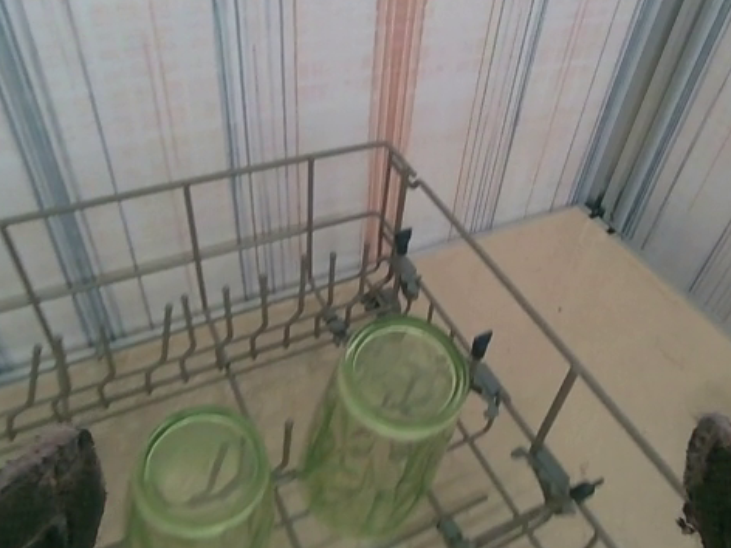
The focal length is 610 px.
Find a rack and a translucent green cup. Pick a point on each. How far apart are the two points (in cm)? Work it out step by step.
Rack: pixel (228, 341), depth ≈ 49.1 cm
Translucent green cup: pixel (397, 392), depth ≈ 27.4 cm
Difference in the image plane ≈ 13.2 cm
Depth difference = 49.1 - 27.4 = 21.7 cm
Straight-line distance = sqrt(difference in the image plane^2 + depth difference^2) = sqrt(13.2^2 + 21.7^2) = 25.4 cm
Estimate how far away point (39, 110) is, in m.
0.381
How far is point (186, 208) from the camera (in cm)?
47.7
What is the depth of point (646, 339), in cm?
54.5
